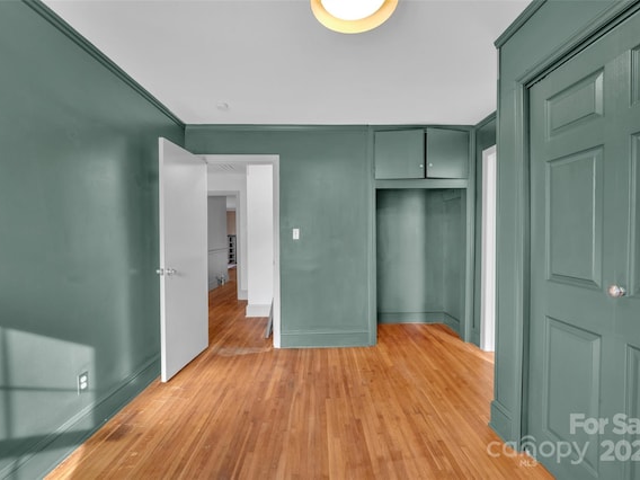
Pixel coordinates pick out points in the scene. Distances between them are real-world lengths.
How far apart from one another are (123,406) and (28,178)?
1630 millimetres

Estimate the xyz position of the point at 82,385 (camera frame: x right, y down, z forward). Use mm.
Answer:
(-1394, 859, 1902)

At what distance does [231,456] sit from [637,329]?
6.43ft

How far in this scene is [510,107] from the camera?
5.95ft

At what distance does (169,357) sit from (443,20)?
3023mm

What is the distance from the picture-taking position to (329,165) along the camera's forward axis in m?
3.43

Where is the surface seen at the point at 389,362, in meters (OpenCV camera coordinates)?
(0.66, 1.16, 3.00)

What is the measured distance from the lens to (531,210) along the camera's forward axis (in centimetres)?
170

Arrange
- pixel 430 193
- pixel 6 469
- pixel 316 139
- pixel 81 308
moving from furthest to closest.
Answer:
1. pixel 430 193
2. pixel 316 139
3. pixel 81 308
4. pixel 6 469

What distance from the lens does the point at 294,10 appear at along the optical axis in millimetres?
1656

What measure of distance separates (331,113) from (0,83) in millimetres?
2287

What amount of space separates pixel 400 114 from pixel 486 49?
1.12m

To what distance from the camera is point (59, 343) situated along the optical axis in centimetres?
174

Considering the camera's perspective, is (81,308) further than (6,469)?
Yes

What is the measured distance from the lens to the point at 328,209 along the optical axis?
11.3ft

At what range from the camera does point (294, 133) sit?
3.41 metres

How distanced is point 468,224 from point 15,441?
3.78m

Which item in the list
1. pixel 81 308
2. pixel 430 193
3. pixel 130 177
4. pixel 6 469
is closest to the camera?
pixel 6 469

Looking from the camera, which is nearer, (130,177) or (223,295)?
(130,177)

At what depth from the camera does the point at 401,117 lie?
3178mm

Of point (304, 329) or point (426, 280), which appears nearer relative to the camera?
point (304, 329)

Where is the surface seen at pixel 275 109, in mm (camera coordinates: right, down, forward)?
(-411, -1213, 2973)

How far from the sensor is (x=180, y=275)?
9.24 feet
